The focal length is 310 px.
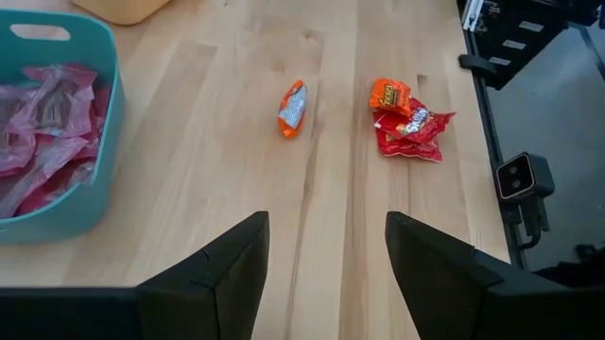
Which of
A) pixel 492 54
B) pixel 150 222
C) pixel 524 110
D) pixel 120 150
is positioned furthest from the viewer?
pixel 524 110

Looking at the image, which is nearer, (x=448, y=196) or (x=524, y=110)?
(x=448, y=196)

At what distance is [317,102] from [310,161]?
0.291 ft

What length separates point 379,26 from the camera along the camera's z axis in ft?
1.623

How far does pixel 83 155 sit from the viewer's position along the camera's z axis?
28.0 cm

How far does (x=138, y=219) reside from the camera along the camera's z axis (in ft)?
0.940

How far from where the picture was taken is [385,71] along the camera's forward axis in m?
0.444

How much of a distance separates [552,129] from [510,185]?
1909mm

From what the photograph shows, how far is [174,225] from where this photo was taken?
289mm

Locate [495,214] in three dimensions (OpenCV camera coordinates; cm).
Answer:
(22.2, 4.9, 35.5)

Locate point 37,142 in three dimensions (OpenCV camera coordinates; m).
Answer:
(-0.242, -0.028, 0.274)

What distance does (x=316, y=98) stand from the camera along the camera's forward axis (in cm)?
39.5

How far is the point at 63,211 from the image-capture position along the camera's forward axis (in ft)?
0.718

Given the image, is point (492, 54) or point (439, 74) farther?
point (492, 54)

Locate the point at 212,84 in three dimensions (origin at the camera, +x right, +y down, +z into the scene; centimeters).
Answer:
(-11.5, -10.9, 37.9)

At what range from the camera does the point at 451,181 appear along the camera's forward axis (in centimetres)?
36.7

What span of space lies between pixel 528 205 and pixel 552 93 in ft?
7.193

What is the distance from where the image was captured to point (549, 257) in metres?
0.336

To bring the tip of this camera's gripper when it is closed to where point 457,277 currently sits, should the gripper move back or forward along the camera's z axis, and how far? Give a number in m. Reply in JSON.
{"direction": "back", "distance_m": 0.042}

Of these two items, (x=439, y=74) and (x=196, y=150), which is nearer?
(x=196, y=150)

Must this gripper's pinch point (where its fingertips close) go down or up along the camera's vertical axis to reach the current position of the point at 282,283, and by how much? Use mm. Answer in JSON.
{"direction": "down", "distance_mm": 83}

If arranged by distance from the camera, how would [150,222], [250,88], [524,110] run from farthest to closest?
1. [524,110]
2. [250,88]
3. [150,222]

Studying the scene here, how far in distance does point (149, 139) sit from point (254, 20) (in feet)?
0.800

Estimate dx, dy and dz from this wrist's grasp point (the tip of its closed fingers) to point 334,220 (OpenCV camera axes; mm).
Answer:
(20, 30, 208)

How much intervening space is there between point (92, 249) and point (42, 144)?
10.7cm

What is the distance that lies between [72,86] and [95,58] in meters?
0.037

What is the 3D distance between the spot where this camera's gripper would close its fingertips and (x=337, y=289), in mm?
199
